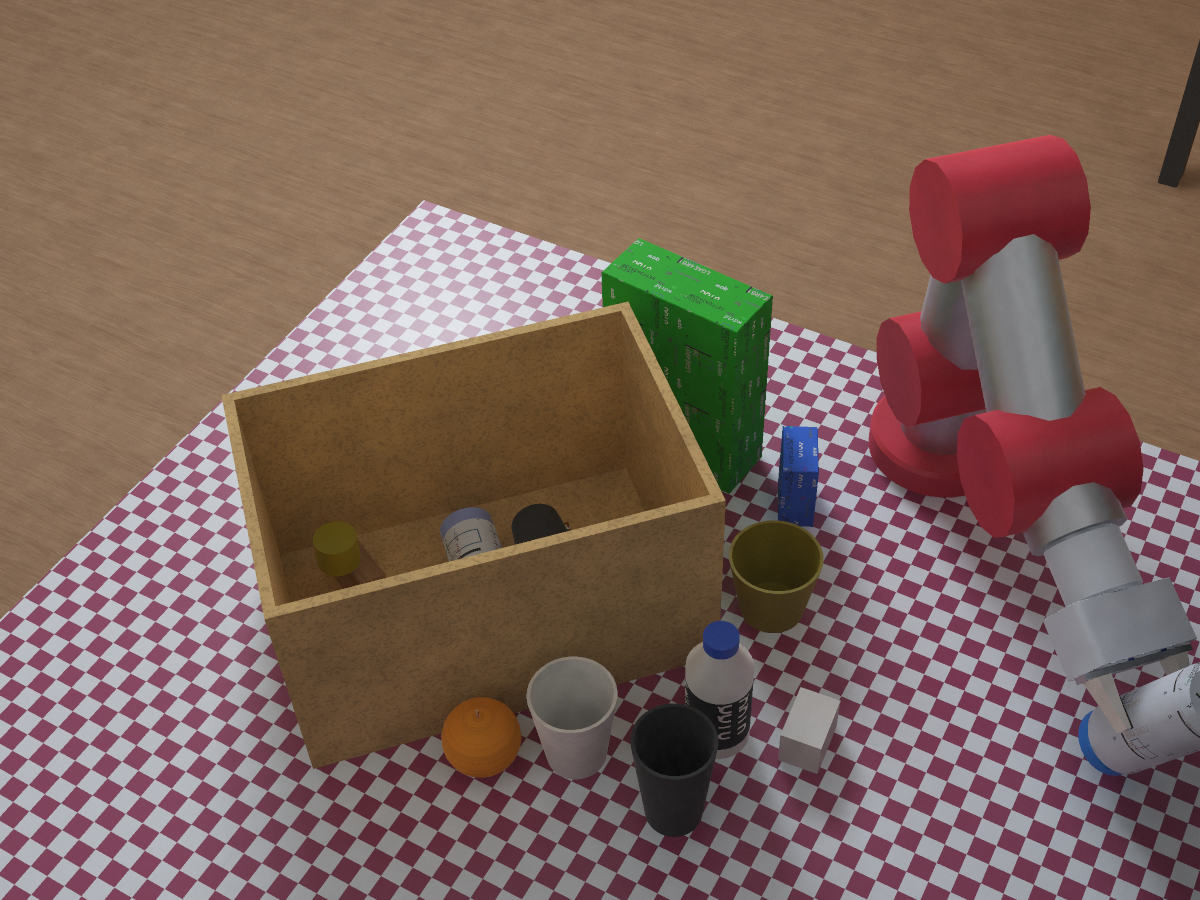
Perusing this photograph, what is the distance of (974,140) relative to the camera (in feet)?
11.47

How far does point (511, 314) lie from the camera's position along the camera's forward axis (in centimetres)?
172.2

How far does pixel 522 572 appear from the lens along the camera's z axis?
1215 millimetres

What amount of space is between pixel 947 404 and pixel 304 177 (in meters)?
2.37

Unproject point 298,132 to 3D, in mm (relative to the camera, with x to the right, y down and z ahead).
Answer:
(-726, -764, 3606)

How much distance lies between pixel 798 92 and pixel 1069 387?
253.4cm

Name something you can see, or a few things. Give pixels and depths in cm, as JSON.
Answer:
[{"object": "box", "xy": [702, 348], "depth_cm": 140.5}, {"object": "cup", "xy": [573, 707], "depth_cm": 132.0}]

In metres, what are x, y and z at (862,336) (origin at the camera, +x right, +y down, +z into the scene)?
(0.535, -0.231, 3.054)

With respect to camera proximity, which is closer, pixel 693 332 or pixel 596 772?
pixel 596 772

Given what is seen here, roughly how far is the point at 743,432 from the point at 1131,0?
2.94 metres

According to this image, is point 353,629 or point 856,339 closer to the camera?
point 353,629

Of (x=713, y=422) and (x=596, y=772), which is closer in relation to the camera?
(x=596, y=772)

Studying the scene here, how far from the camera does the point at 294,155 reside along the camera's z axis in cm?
354.2

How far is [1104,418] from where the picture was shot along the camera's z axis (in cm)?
124.9

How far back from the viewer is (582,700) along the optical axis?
1.31 metres

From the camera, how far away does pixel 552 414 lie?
1461mm

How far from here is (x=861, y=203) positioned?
3350 mm

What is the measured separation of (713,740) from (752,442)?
15.68 inches
